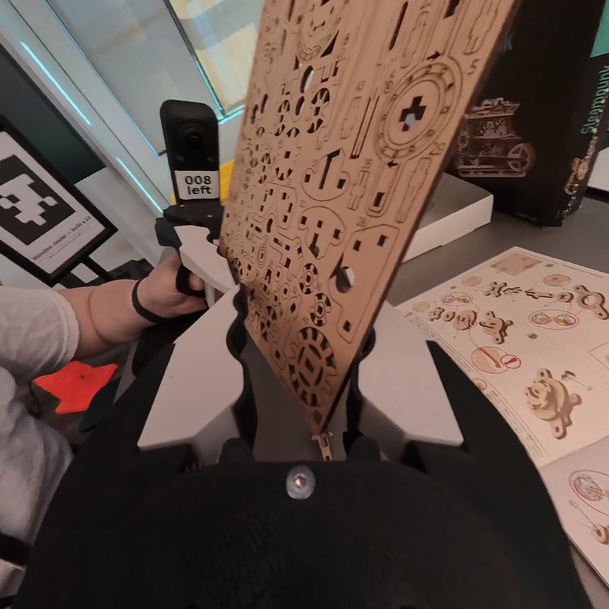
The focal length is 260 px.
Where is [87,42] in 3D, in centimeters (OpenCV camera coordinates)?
(-157.0, -189.4, 185.0)

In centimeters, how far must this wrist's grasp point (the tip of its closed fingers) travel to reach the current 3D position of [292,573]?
12.6

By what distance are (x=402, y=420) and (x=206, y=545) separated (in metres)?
0.048

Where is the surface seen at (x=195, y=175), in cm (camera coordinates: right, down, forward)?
(-10.4, -12.4, 24.4)

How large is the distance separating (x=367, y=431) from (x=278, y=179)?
0.112 metres

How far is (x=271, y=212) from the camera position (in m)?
0.128

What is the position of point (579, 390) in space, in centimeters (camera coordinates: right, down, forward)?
(16.1, 5.1, 15.0)

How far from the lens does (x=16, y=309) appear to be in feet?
1.053

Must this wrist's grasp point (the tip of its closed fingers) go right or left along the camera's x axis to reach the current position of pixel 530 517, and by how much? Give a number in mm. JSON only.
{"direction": "right", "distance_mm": 45}

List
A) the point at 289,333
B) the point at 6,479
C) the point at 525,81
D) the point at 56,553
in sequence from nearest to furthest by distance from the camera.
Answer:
the point at 56,553 < the point at 289,333 < the point at 525,81 < the point at 6,479

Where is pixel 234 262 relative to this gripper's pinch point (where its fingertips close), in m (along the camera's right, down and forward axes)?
(-0.046, -0.015, 0.019)

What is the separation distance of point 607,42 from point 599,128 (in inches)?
2.13

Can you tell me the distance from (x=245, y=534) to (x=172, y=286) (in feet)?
0.854

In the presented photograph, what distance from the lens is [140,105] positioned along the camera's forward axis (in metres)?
2.115

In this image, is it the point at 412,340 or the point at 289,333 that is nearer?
the point at 412,340

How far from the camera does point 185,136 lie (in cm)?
21.6

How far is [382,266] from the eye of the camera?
7.5 cm

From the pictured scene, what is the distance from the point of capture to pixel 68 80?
184.6cm

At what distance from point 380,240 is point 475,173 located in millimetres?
305

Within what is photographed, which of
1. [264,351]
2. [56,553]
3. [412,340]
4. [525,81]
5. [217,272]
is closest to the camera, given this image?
[56,553]

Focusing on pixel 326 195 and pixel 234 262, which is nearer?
pixel 326 195

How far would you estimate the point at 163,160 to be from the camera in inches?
92.12

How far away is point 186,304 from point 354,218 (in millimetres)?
259

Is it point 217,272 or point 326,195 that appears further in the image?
point 217,272

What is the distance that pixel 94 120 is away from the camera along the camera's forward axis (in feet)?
6.382

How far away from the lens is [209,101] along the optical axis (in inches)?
87.22

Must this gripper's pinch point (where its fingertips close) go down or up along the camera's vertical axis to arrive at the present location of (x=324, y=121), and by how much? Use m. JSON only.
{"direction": "up", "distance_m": 0.054}
